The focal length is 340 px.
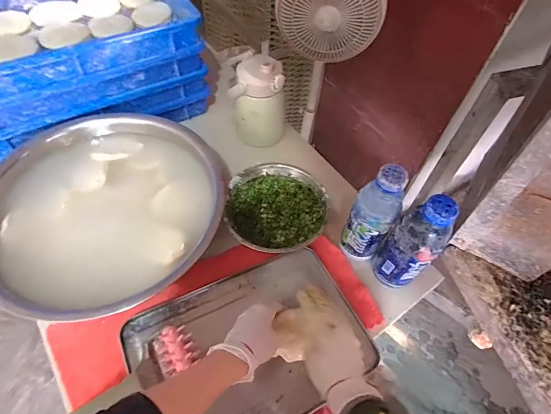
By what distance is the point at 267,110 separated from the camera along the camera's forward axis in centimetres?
67.0

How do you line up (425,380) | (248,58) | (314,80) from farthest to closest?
(314,80)
(425,380)
(248,58)

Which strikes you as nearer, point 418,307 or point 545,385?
point 545,385

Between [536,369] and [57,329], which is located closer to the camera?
[536,369]

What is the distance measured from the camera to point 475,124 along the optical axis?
82.5 cm

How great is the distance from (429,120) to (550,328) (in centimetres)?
80.8

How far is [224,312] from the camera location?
55.0cm

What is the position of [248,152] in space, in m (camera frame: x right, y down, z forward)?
(-0.080, -0.162, 1.003)

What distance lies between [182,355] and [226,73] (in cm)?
69.0

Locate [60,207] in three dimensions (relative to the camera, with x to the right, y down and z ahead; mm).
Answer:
(-356, 0, 557)

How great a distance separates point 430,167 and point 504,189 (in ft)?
2.344

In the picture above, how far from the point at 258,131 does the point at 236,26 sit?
0.860 metres

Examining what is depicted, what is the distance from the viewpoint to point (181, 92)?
0.724 metres

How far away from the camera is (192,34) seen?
25.05 inches

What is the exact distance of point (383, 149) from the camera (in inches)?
51.48

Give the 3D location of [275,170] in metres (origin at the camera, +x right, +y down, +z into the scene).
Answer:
(0.000, -0.070, 0.653)

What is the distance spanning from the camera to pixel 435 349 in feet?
2.646

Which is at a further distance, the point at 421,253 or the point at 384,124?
the point at 384,124

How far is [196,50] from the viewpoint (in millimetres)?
671

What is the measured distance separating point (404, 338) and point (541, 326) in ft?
1.291

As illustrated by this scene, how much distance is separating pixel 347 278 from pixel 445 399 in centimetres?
42.5

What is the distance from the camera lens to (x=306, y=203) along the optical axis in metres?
0.625

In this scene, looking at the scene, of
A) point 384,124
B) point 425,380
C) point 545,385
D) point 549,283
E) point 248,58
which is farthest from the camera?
point 384,124
